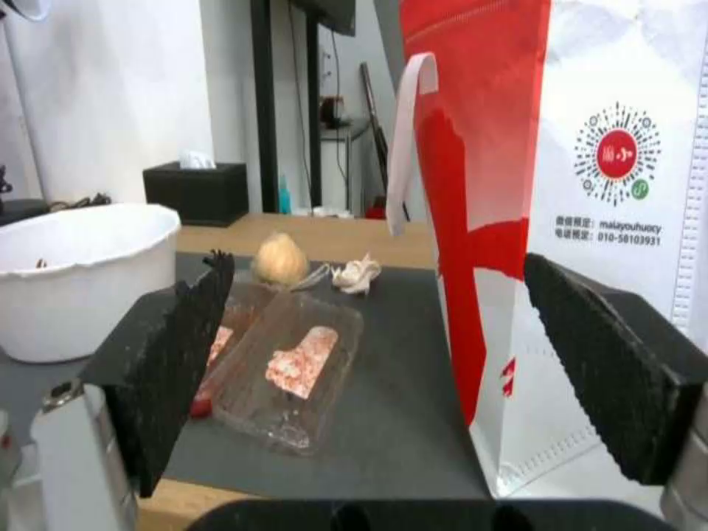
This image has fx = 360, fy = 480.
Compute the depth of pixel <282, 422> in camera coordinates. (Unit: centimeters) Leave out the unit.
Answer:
33.8
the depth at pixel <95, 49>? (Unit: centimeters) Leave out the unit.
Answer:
90.3
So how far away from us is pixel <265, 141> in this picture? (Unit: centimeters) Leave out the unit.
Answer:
102.7
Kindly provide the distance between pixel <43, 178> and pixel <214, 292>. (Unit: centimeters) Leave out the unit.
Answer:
125.7
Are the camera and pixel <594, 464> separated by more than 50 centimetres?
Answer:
no
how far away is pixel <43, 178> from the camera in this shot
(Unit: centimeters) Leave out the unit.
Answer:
102.2
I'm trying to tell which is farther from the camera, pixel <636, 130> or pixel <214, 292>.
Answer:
pixel <636, 130>
